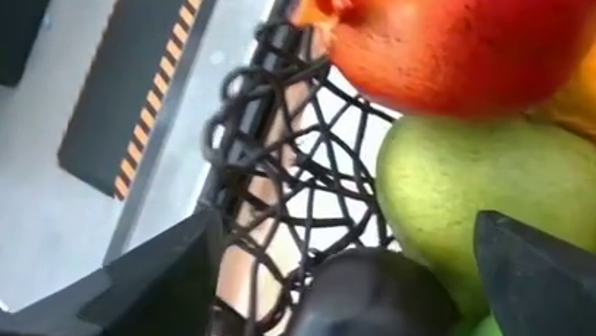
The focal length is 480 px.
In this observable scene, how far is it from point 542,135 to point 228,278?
189 millimetres

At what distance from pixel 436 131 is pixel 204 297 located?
87 mm

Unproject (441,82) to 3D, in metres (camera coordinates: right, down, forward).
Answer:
(0.035, -0.021, 0.115)

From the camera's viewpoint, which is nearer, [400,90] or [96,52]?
[400,90]

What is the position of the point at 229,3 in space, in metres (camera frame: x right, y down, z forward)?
(-0.216, -0.524, 1.496)

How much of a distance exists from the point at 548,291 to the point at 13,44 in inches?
102.32

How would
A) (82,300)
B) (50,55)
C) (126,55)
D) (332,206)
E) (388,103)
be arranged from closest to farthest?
(82,300)
(388,103)
(332,206)
(126,55)
(50,55)

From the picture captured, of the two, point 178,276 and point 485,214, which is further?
point 485,214

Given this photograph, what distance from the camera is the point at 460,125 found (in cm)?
14.2

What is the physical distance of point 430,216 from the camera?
14.2 cm

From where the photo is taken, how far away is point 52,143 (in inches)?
75.25

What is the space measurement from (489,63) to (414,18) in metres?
0.02

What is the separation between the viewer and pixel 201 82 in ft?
4.91

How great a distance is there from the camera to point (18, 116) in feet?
6.91

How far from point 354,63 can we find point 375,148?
121mm

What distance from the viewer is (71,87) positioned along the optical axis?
1.93m

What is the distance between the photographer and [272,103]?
10.98 inches

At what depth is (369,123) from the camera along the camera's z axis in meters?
0.24

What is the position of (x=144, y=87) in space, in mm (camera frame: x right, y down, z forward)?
(-529, -280, 1642)

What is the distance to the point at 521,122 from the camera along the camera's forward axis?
0.471ft

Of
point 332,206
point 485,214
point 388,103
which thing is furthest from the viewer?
point 332,206

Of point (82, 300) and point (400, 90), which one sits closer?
point (82, 300)

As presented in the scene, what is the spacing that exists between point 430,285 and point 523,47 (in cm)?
7.0
